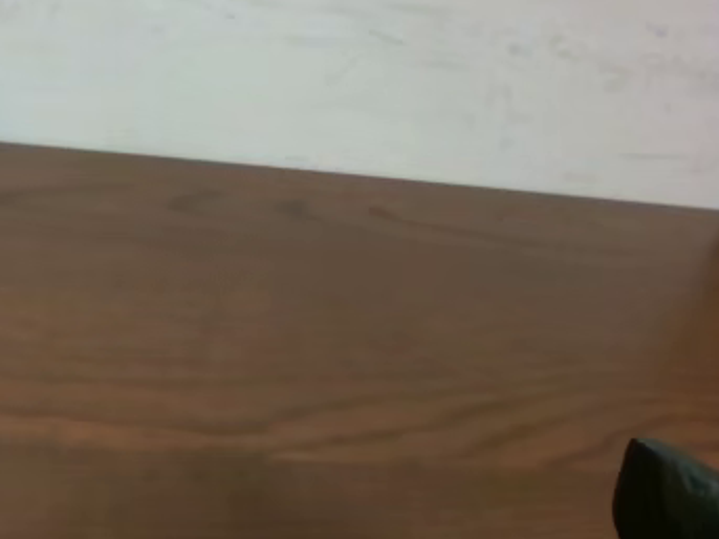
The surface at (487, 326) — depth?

Looks like 46.1 centimetres.

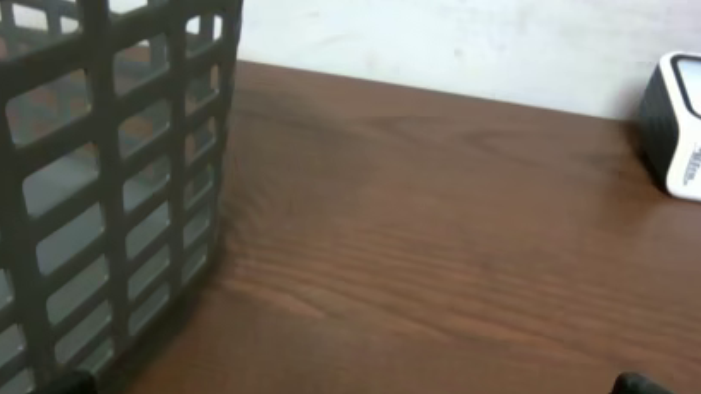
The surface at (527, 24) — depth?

Looks like 54.8 centimetres.

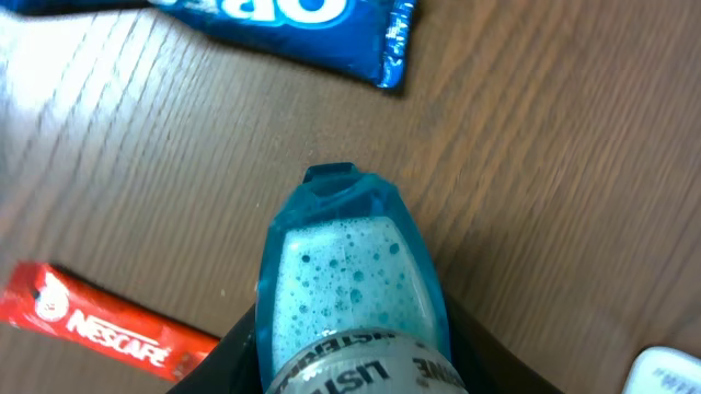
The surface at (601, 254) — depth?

Looks like 22.5 centimetres.

